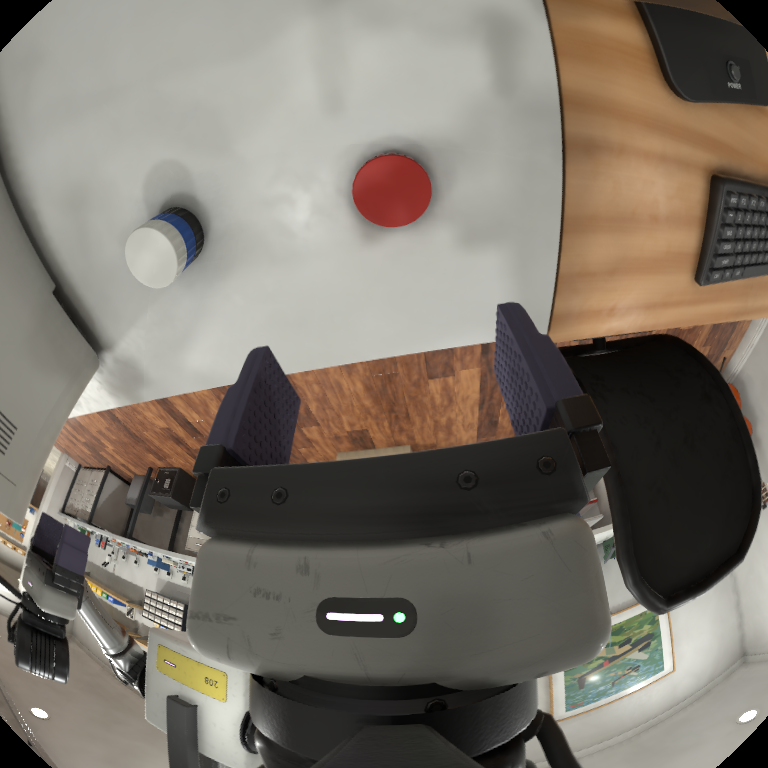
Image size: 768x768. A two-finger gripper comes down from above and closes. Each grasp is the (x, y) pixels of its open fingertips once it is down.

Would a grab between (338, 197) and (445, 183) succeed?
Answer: Yes

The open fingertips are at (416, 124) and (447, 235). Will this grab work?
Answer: No

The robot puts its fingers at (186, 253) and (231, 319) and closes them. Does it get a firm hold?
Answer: No

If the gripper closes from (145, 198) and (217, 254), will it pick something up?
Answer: Yes

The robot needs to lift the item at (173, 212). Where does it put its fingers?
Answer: [[147, 207], [193, 275]]

